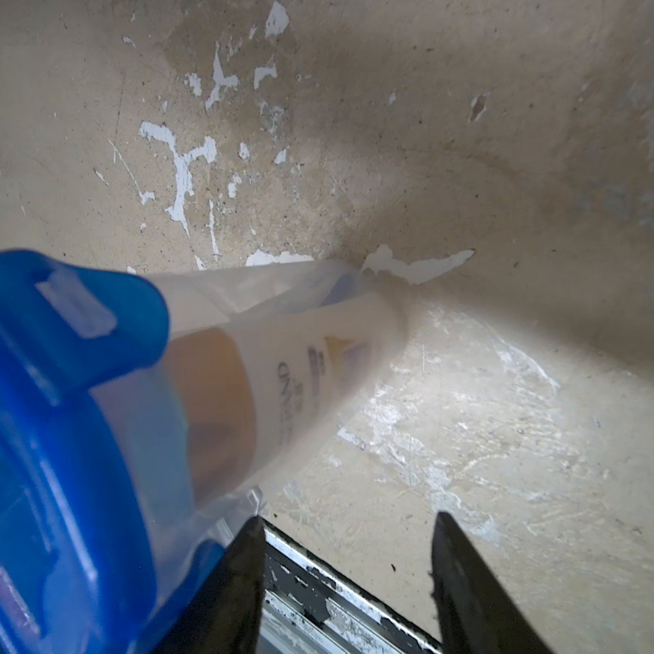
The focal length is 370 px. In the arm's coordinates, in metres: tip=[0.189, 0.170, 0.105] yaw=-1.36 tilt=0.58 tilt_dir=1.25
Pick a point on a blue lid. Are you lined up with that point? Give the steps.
Blue lid: at (18, 330)
Going straight down, the gripper lands at: (446, 404)
Error right in the image ≈ -0.032 m
Error up in the image ≈ 0.056 m
Image right, in the arm's axes = (cos(yaw), sin(yaw)) = (cos(-1.36), sin(-1.36)) = (0.209, -0.978)
Image up, in the arm's axes = (-sin(yaw), cos(yaw)) = (0.978, 0.209)
Move = error right * image right + error up * image up = -0.032 * (0.209, -0.978) + 0.056 * (0.978, 0.209) = (0.048, 0.043) m
Target = tip + move = (0.189, 0.170) + (0.048, 0.043) = (0.237, 0.213) m
Length of the move = sqrt(0.048^2 + 0.043^2) = 0.064 m
Lined up (within 0.02 m)? 0.064 >= 0.02, so no
